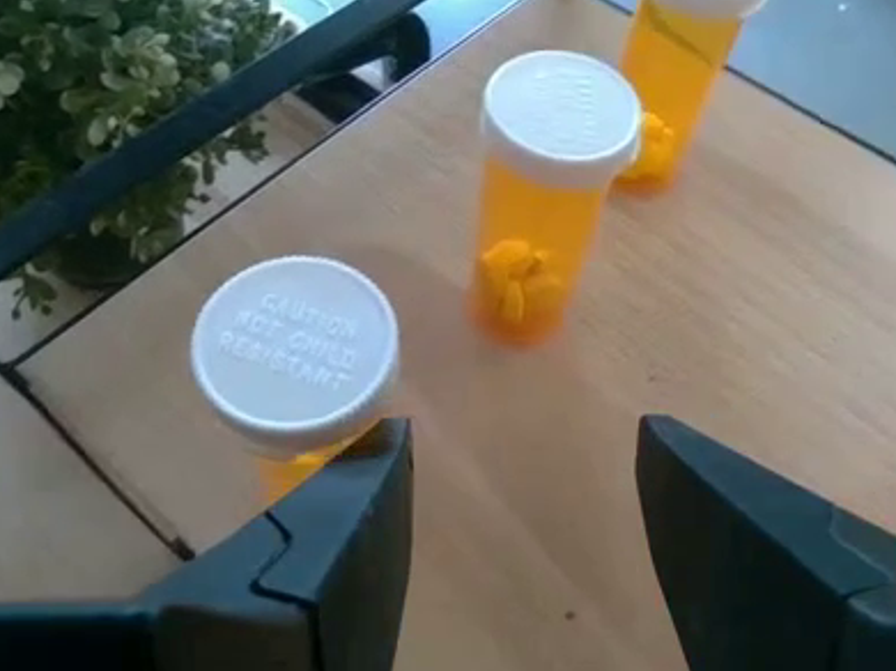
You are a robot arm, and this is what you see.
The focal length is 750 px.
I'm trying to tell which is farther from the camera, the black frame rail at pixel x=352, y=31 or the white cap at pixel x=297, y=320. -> The black frame rail.
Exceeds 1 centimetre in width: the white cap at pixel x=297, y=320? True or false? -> True.
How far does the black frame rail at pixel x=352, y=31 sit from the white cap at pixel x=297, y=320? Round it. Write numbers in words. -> Ten centimetres.
